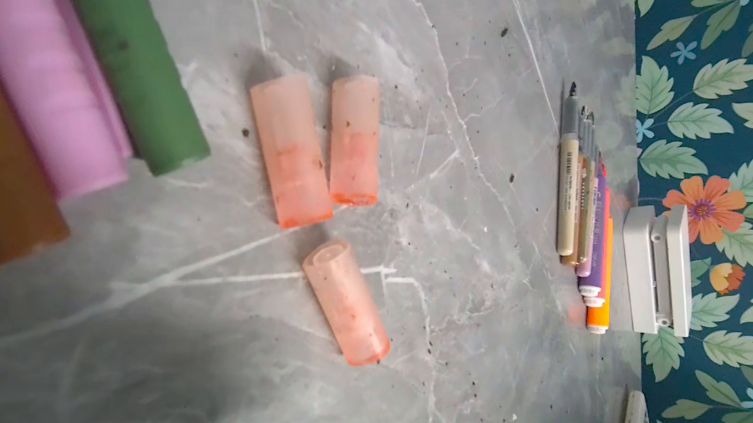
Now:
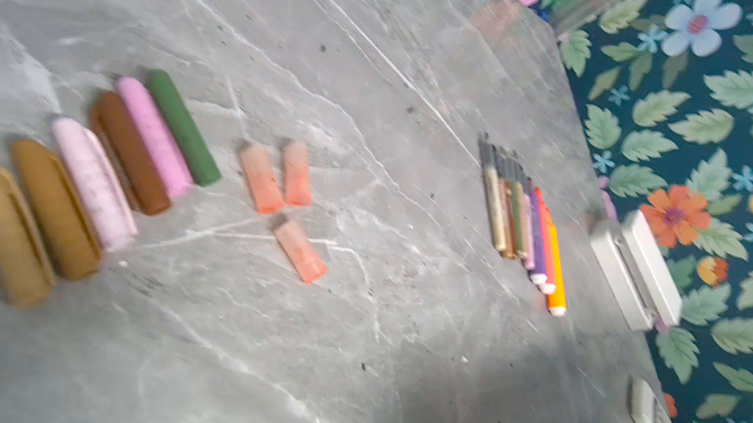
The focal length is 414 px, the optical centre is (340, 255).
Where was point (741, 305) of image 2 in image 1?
[744, 319]
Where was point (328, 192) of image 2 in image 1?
[392, 174]
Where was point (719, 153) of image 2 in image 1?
out of view
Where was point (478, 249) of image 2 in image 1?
[543, 255]
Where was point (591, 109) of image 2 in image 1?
[646, 62]
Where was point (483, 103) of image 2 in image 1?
[570, 37]
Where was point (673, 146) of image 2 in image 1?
[729, 129]
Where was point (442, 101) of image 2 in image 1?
[536, 25]
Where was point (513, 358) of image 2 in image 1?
[554, 397]
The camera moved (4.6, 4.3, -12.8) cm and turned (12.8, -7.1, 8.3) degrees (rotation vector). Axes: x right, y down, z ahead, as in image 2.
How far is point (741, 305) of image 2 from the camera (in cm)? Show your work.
Same point in image 1: (744, 319)
Lens distortion: small
Corrected for the turn = (744, 319) rotated by (-12.8, 7.1, -8.3) degrees = (898, 359)
Disparity in x = 898 - 741 = 157 px
Pixels from centre = 898 - 340 = 558 px
Depth = (focal length * move right - pixels from centre * move ahead) / disparity = (414 * 4.6 - 558 * (-12.8)) / 157 = (1904.4 - (-7142.4)) / 157 = 9046.8 / 157 = 57.6 cm
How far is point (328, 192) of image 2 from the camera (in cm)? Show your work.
Same point in image 1: (392, 174)
Lens distortion: small
Corrected for the turn = (392, 174) rotated by (-12.8, 7.1, -8.3) degrees = (438, 256)
Disparity in x = 438 - 328 = 110 px
Pixels from centre = 438 - 340 = 98 px
Depth = (focal length * move right - pixels from centre * move ahead) / disparity = (414 * 4.6 - 98 * (-12.8)) / 110 = (1904.4 - (-1254.4)) / 110 = 3158.8 / 110 = 28.7 cm
